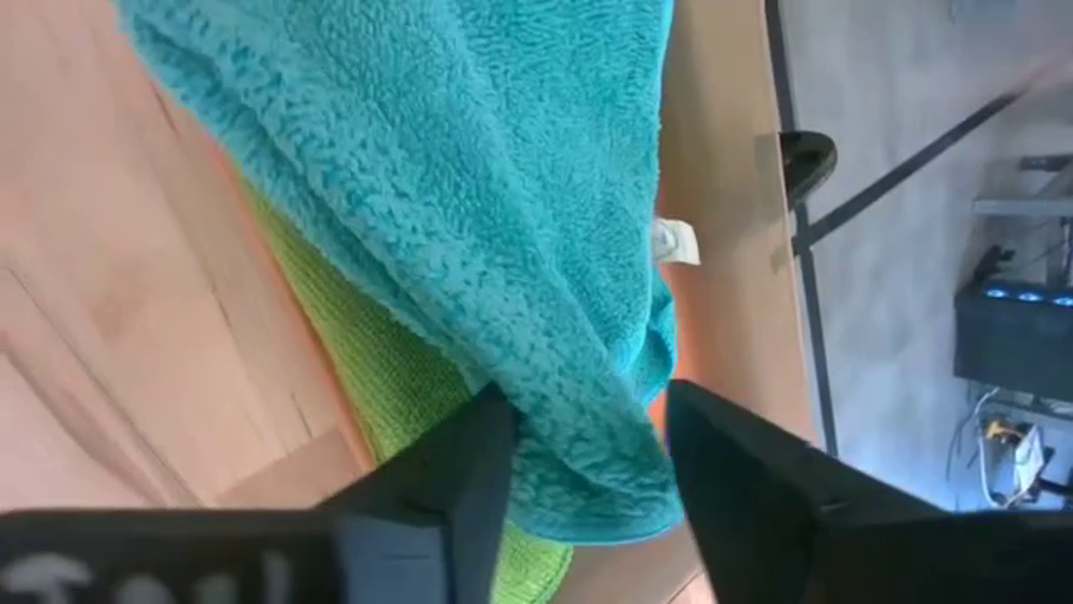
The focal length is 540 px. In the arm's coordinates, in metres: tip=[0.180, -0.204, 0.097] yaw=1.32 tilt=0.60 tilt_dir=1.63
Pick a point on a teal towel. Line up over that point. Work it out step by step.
Teal towel: at (577, 426)
Going straight down, the gripper lands at: (592, 397)
Offset right in the image ≈ -0.010 m
Offset up in the image ≈ -0.001 m
Image right, in the arm's axes = (cos(yaw), sin(yaw)) = (cos(1.32), sin(1.32)) = (0.248, 0.969)
Image up, in the arm's axes = (-sin(yaw), cos(yaw)) = (-0.969, 0.248)
Move = offset right * image right + offset up * image up = -0.010 * (0.248, 0.969) + (-0.001) * (-0.969, 0.248) = (-0.002, -0.010) m
Goal = tip + move = (0.180, -0.204) + (-0.002, -0.010) = (0.178, -0.214) m
Length of the move = sqrt((-0.002)^2 + (-0.010)^2) = 0.010 m
Already lined up (within 0.02 m)? 0.010 < 0.02, so yes
